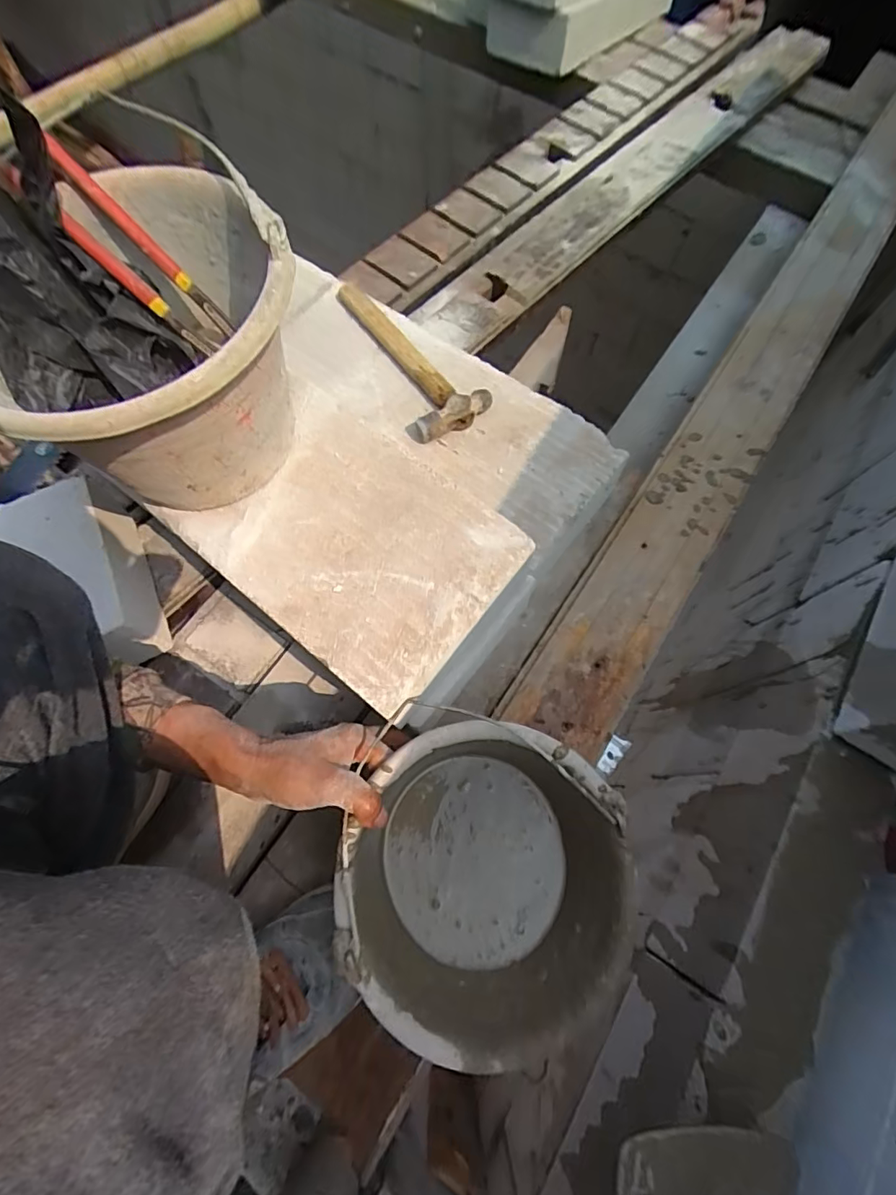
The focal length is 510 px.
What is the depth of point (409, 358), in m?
0.605
